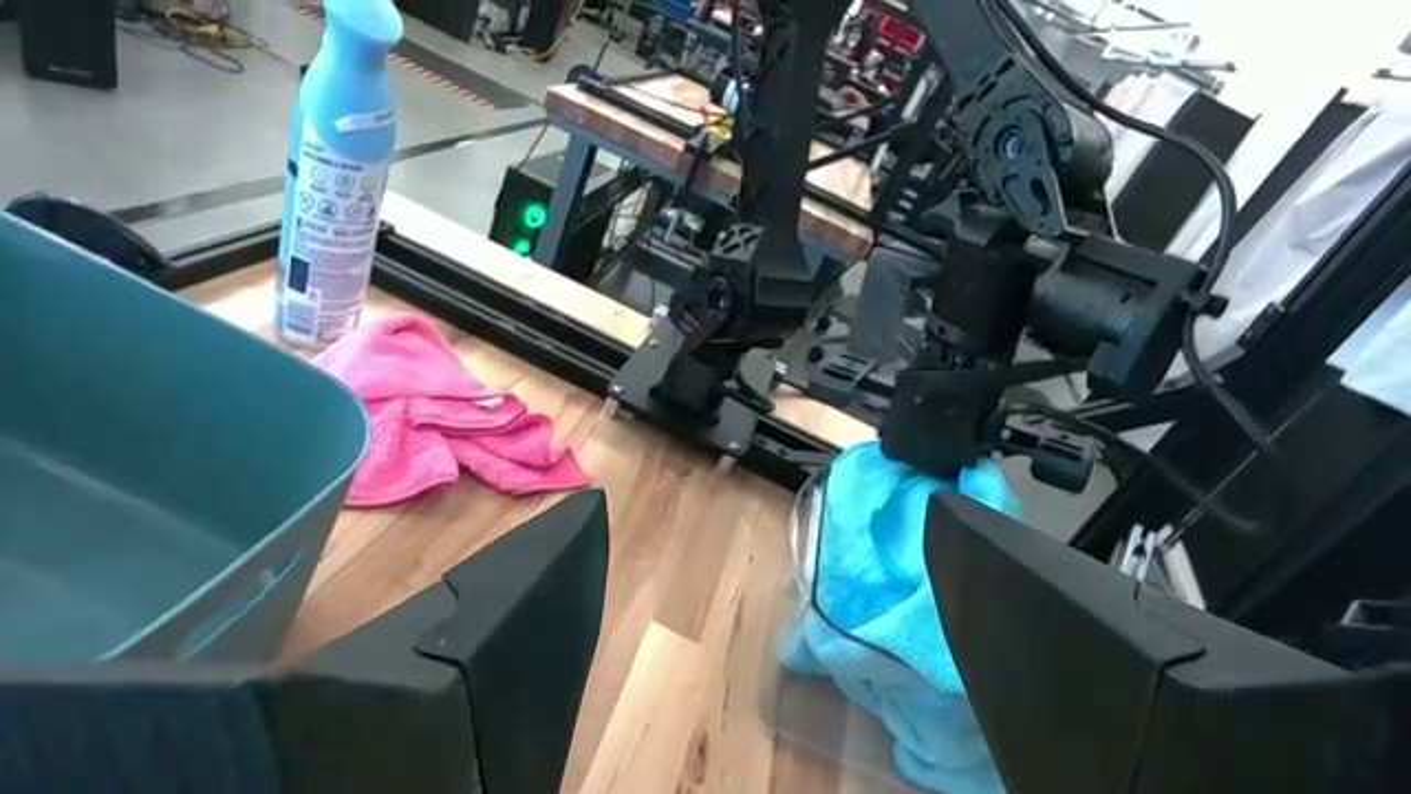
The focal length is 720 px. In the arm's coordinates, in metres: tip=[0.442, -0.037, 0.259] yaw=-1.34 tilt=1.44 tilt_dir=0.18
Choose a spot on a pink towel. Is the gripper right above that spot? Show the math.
Pink towel: at (453, 426)
Going straight down, the gripper lands: below the image
Error right in the image: about -0.104 m
Error up in the image: about 0.325 m
Image right, in the arm's axes = (cos(yaw), sin(yaw)) = (cos(-1.34), sin(-1.34)) = (0.229, -0.973)
Image up, in the arm's axes = (-sin(yaw), cos(yaw)) = (0.973, 0.229)
Move = error right * image right + error up * image up = -0.104 * (0.229, -0.973) + 0.325 * (0.973, 0.229) = (0.292, 0.176) m
Goal = tip + move = (0.442, -0.037) + (0.292, 0.176) = (0.734, 0.139) m
Distance to move = sqrt(0.292^2 + 0.176^2) = 0.341 m
Lined up (within 0.02 m)? 0.341 >= 0.02, so no
